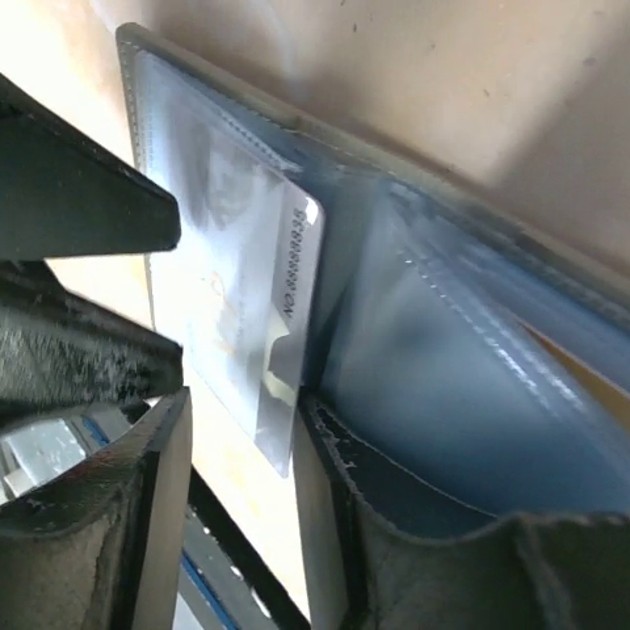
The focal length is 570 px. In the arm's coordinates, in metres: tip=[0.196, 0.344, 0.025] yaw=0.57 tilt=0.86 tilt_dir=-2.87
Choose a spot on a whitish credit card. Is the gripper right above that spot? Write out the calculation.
Whitish credit card: at (246, 295)
Spot straight below the gripper: (247, 394)
Offset right in the image ≈ 0.000 m
Offset up in the image ≈ 0.032 m
Image right, in the arm's axes = (cos(yaw), sin(yaw)) = (cos(0.57), sin(0.57)) = (0.842, 0.540)
Image up, in the arm's axes = (-sin(yaw), cos(yaw)) = (-0.540, 0.842)
Move = offset right · image right + offset up · image up = 0.000 · (0.842, 0.540) + 0.032 · (-0.540, 0.842) = (-0.017, 0.027) m
New position = tip + move = (0.196, 0.344) + (-0.017, 0.027) = (0.179, 0.371) m
Length of the move = √((-0.017)² + 0.027²) = 0.032 m
Lined up (within 0.02 m)? 0.032 ≥ 0.02, so no
